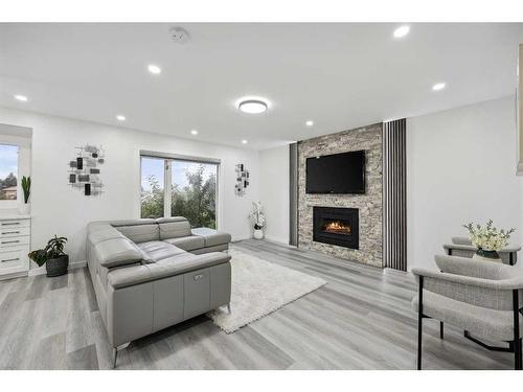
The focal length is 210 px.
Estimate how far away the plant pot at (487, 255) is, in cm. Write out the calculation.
Edges: (472, 255), (501, 259)
True size ~ 26.3 cm
Size in the image = sqrt((501 - 472)**2 + (259 - 255)**2) = 29 px
Distance from the camera = focal length * true size / size in the image = 210 * 26.3 / 29 = 190.4 cm
